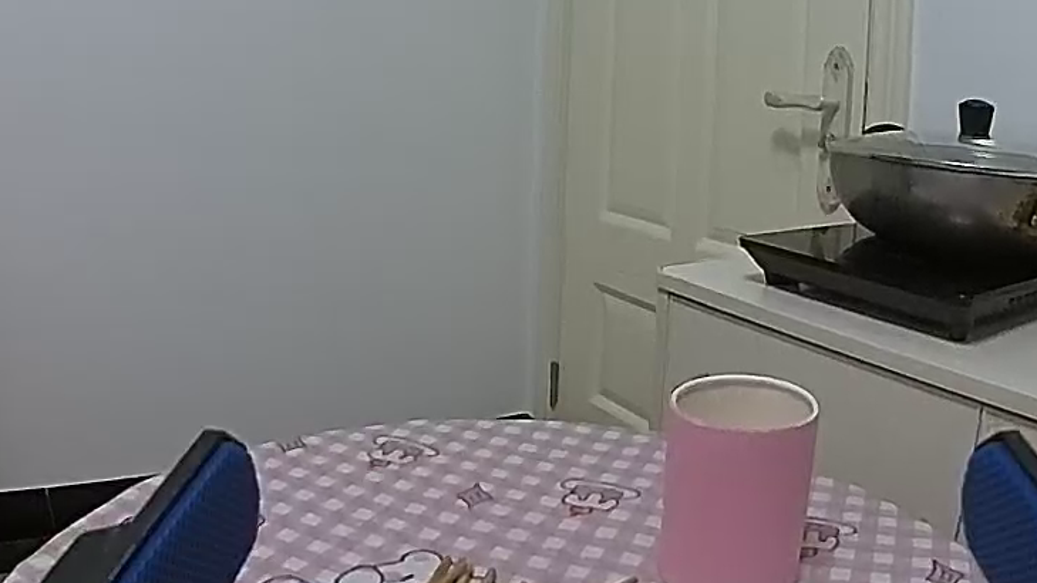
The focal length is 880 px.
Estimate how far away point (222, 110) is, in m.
1.637
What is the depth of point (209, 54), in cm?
160.6
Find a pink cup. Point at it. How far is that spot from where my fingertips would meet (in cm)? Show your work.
Where the fingertips would meet: pixel (613, 429), depth ≈ 12.9 cm
Pink cup: pixel (740, 437), depth ≈ 41.8 cm
Ahead = object depth − fingertip depth = 41.8 − 12.9 = 28.9 cm
Right of the fingertips ≈ 6.5 cm
Down from the fingertips ≈ 8.7 cm
Total distance = √(ahead² + right² + down²) = √(28.9² + 6.5² + 8.7²) = 30.9 cm
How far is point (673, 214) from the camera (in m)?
1.680
